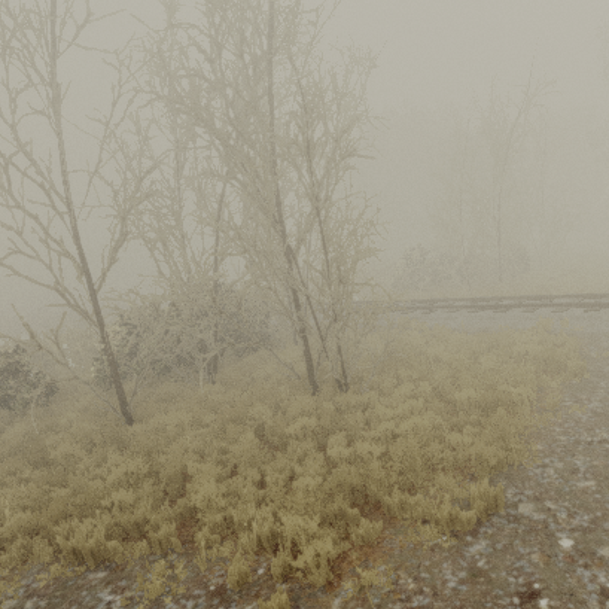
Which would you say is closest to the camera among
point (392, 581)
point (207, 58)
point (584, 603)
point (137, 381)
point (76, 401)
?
point (584, 603)

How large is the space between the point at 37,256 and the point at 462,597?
1253 centimetres

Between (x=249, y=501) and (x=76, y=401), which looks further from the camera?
(x=76, y=401)

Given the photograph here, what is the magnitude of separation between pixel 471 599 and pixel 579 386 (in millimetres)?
6834

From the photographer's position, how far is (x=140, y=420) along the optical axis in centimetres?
1331

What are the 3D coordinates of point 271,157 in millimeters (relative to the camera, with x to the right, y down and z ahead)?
(-713, -3524, 11594)

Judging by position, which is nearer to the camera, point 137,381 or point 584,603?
point 584,603

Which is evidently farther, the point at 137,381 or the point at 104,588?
the point at 137,381

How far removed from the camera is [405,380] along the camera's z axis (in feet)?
38.3

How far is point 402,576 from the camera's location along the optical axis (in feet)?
18.5

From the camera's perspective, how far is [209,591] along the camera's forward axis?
621 centimetres

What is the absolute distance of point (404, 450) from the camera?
7.49 metres

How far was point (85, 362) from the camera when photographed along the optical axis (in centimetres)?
2185

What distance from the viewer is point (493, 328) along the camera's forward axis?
15.1 meters

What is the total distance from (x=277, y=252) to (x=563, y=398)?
789 centimetres

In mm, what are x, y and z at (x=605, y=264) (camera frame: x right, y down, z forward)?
(19225, -2555, 28016)

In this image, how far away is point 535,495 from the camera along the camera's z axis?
6566 millimetres

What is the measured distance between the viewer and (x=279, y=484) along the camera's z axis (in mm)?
7511

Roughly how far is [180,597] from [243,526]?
1.22 meters

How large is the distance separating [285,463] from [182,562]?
7.42 ft

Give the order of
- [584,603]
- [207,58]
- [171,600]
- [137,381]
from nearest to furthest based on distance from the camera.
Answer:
[584,603], [171,600], [207,58], [137,381]
